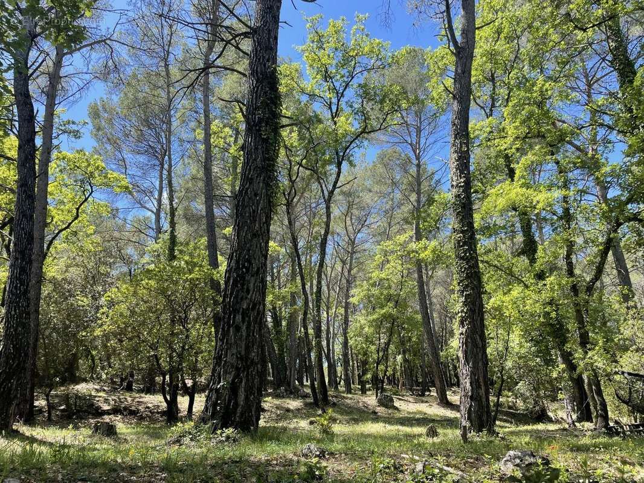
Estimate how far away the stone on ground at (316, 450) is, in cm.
337.7
